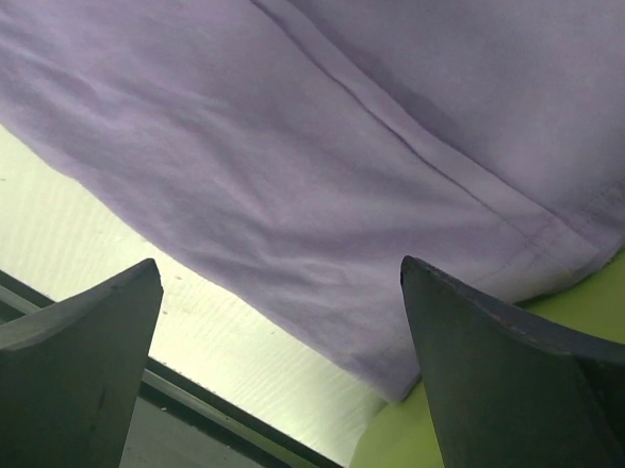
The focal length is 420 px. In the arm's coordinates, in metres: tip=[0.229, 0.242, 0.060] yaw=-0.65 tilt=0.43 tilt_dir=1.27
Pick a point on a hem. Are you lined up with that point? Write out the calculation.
Hem: pixel (369, 117)
Where the gripper would land: (297, 213)
Error right in the image: about 0.028 m
Error up in the image: about 0.044 m
Image right, in the arm's axes = (cos(yaw), sin(yaw)) = (cos(-0.65), sin(-0.65)) = (0.796, -0.605)
Image up, in the arm's axes = (-sin(yaw), cos(yaw)) = (0.605, 0.796)
Move = error right * image right + error up * image up = 0.028 * (0.796, -0.605) + 0.044 * (0.605, 0.796) = (0.049, 0.018) m
Goal = tip + move = (0.229, 0.242) + (0.049, 0.018) = (0.278, 0.260) m
Distance to move = sqrt(0.049^2 + 0.018^2) = 0.052 m
Lined up (within 0.02 m)? 0.052 >= 0.02, so no
